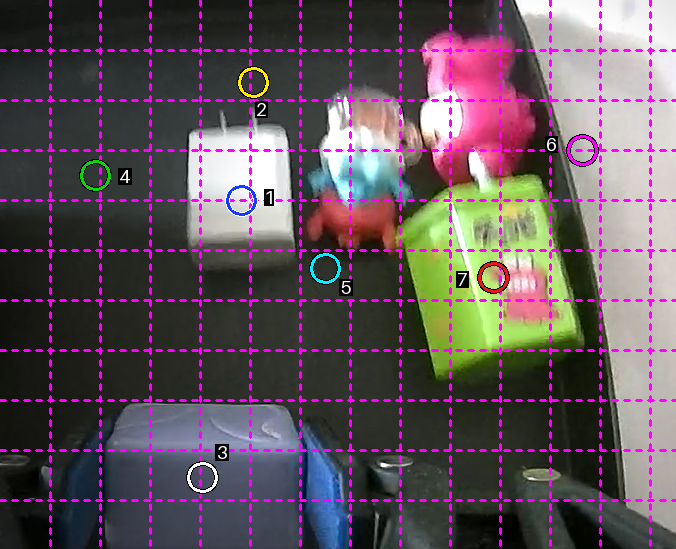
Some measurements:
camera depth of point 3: 4.4 in
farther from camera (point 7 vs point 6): point 6
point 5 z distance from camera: 9.0 in
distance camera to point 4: 9.7 in
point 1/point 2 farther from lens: point 2
